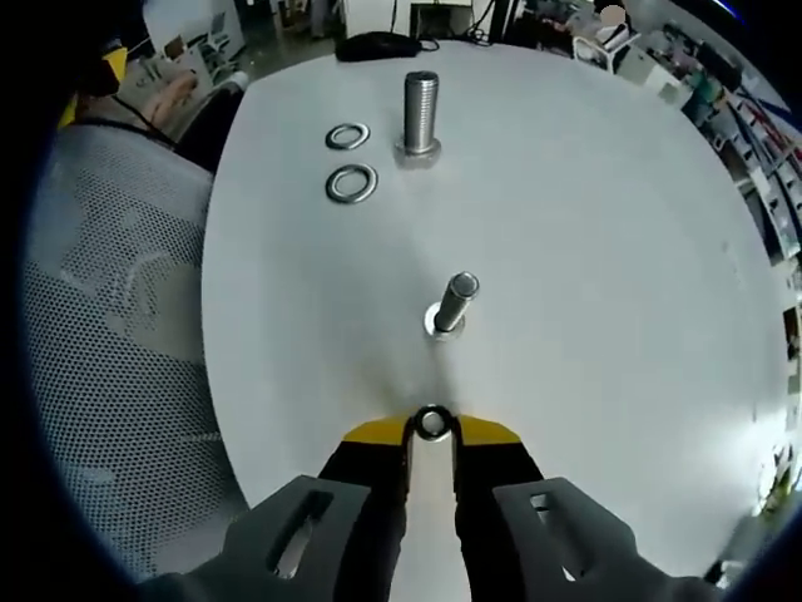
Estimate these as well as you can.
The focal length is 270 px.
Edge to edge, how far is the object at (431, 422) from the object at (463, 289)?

about 39 millimetres

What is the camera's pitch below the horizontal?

about 73 deg

